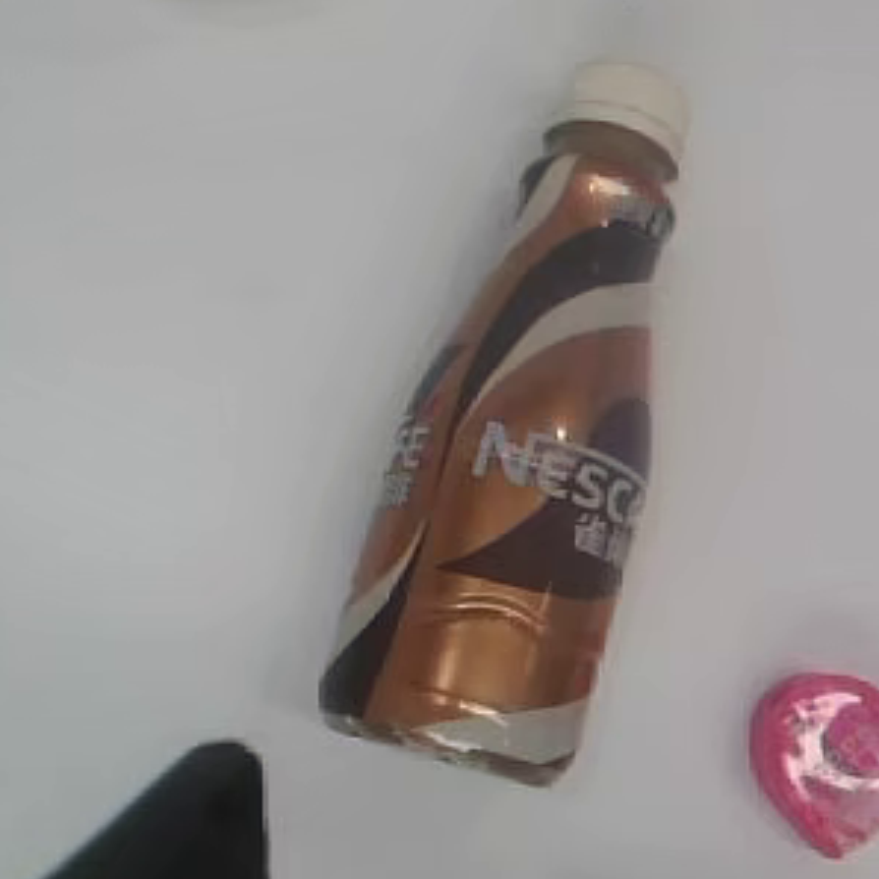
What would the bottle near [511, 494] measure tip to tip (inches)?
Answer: 6.3 in
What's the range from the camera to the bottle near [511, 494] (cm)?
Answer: 29.8 cm
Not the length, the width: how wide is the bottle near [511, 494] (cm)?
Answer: 5.1 cm
